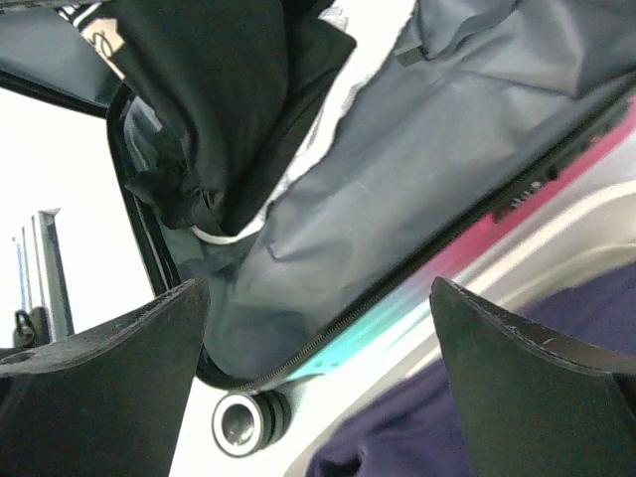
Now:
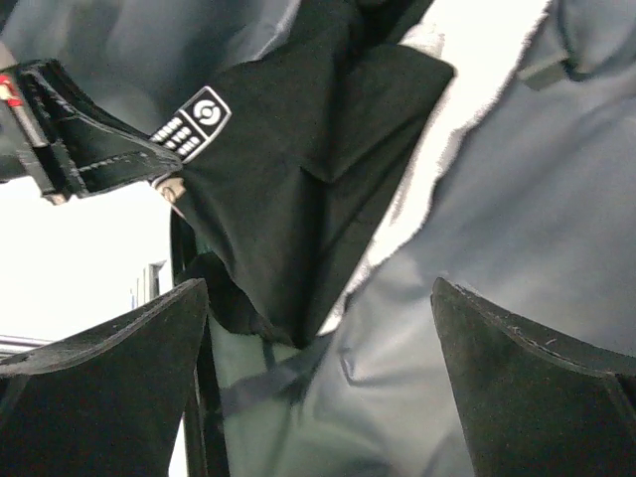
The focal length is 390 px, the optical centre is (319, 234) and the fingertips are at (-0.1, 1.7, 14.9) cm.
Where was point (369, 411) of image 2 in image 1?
[289, 278]
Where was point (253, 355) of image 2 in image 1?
[192, 245]
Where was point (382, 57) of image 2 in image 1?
[307, 24]
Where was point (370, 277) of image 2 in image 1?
[287, 191]
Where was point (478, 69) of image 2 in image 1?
[370, 44]
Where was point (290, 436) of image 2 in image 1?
[229, 301]
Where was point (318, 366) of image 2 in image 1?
[247, 255]
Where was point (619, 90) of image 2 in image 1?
[448, 70]
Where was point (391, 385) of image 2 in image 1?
[305, 259]
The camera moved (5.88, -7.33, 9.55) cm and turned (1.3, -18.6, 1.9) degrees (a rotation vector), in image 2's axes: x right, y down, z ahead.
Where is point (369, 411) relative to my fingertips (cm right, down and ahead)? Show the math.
Match in image 1: (289, 278)
Lens distortion: small
With the camera's turn undone = (289, 278) rotated by (-1.3, 18.6, -1.9) degrees = (419, 287)
Shift in y = 287 - 411 = -124 px
Pixels from centre = 287 - 234 = 53 px
Depth = (focal length × move down - pixels from centre × move ahead) / shift = (390 × (-7.33) - 53 × 9.55) / (-124) = (-2858.7 - 506.15) / (-124) = -3364.85 / (-124) = 27.1 cm
Right of the camera ≈ 3.6 cm
Down from the camera ≈ 12.6 cm
From the fingertips = (right, down, depth) - fingertips = (3.6, 12.6, 27.1) - (-0.1, 1.7, 14.9) = (3.7, 10.9, 12.2) cm
If I closed now, would that point be between the fingertips? no
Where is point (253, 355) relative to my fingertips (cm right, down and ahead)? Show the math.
Match in image 1: (192, 245)
Lens distortion: small
With the camera's turn undone = (192, 245) rotated by (-1.3, 18.6, -1.9) degrees = (323, 255)
Shift in y = 255 - 355 = -100 px
Pixels from centre = 255 - 234 = 21 px
Depth = (focal length × move down - pixels from centre × move ahead) / shift = (390 × (-7.33) - 21 × 9.55) / (-100) = (-2858.7 - 200.55) / (-100) = -3059.25 / (-100) = 30.6 cm
Right of the camera = (x - centre x) × depth / focal length = (253 - 319) × 30.6 / 390 = -5.2 cm
Down from the camera = (y - centre y) × depth / focal length = (355 - 234) × 30.6 / 390 = 9.5 cm
From the fingertips = (right, down, depth) - fingertips = (-5.2, 9.5, 30.6) - (-0.1, 1.7, 14.9) = (-5.1, 7.8, 15.7) cm
If I closed now, would that point be between the fingertips? no
